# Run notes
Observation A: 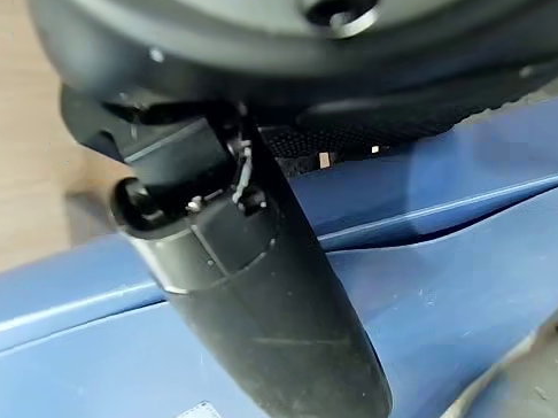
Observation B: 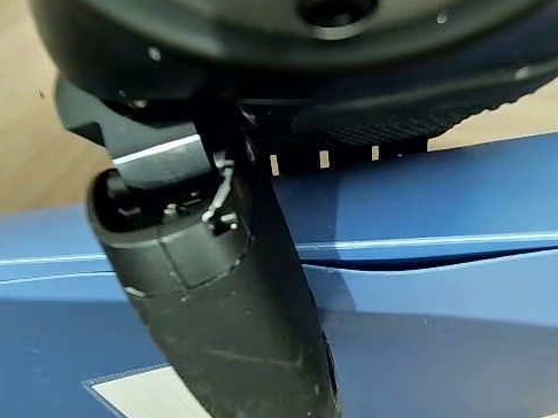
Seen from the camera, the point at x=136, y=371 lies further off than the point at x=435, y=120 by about five centimetres.
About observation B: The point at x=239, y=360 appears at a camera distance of seven centimetres.
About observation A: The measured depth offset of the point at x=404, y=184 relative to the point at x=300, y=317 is three centimetres.
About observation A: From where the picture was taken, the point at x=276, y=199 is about six centimetres away.
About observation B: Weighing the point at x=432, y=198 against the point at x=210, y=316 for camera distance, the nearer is the point at x=210, y=316.
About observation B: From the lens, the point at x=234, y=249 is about six centimetres away.
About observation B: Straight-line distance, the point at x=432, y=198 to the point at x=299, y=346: six centimetres.
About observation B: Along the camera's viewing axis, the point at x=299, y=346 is seven centimetres out.
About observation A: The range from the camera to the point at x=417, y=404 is thirteen centimetres.
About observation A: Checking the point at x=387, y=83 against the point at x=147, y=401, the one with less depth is the point at x=387, y=83.
